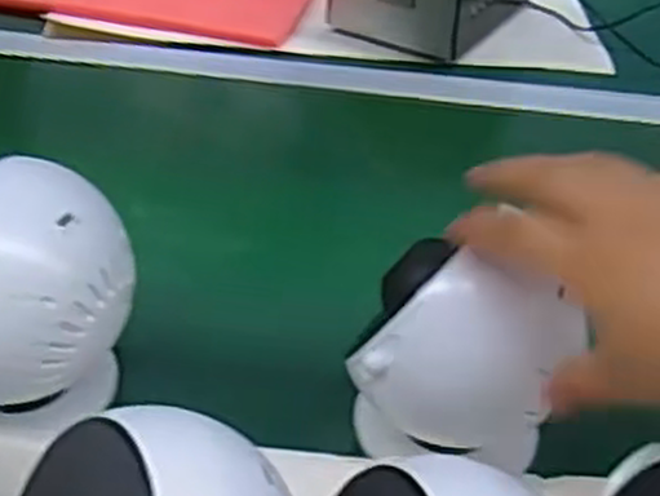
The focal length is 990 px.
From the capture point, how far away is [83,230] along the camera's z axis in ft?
1.415

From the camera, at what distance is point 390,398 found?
16.87 inches

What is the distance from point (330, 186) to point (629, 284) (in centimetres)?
94.8

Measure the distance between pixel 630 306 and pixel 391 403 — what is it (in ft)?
0.427

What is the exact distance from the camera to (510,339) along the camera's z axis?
42.7 cm

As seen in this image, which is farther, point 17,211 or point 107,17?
point 107,17

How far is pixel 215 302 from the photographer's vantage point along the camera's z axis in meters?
1.318

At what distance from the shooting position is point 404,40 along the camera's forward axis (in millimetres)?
824

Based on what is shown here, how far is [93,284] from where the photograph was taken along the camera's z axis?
432 millimetres

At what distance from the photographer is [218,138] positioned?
1.274 m

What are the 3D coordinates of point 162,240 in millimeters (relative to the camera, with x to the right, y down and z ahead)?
(-219, -11, 1309)

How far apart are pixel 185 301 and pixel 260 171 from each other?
0.199m

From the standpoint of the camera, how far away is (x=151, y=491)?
0.295 metres

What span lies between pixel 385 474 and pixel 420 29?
1.805 ft

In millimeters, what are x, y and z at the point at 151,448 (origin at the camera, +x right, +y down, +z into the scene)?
(-53, 60, 308)

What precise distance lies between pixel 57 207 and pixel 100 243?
0.025 meters

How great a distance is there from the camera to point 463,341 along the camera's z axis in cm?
41.9

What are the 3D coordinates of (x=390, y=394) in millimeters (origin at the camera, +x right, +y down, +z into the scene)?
(26, 61, 426)

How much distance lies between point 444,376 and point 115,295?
5.83 inches
